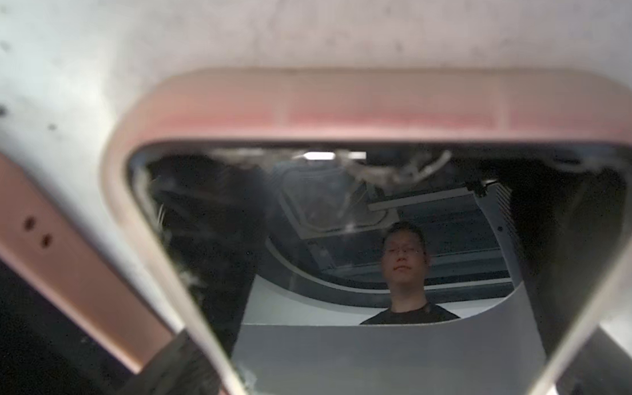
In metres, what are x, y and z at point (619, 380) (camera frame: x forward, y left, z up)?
(0.067, -0.054, -0.030)

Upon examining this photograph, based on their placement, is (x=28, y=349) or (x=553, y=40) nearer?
(x=553, y=40)

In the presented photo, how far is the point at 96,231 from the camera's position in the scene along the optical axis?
0.085 metres

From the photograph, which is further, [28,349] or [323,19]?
[28,349]

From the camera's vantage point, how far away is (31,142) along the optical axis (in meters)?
0.068

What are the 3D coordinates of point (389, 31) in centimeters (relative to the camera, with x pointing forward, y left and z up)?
(4.4, -0.9, 1.9)

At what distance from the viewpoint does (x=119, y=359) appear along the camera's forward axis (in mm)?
102

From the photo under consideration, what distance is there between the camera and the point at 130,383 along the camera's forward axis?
3.30 inches

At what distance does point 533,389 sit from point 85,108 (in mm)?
102

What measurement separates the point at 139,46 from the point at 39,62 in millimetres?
15

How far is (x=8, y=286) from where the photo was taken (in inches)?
3.20

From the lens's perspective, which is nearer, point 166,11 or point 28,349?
point 166,11

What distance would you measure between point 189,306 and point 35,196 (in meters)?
0.032

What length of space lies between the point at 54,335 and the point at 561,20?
0.106 m

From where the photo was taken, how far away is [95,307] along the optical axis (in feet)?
0.304

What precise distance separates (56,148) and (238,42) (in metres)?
0.038

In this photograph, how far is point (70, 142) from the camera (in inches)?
2.63

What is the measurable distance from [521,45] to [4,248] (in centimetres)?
8.6

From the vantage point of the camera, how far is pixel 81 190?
7.5 centimetres

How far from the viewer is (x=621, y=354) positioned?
7.2cm

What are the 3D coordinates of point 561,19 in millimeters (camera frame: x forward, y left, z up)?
(40, -29, 19)
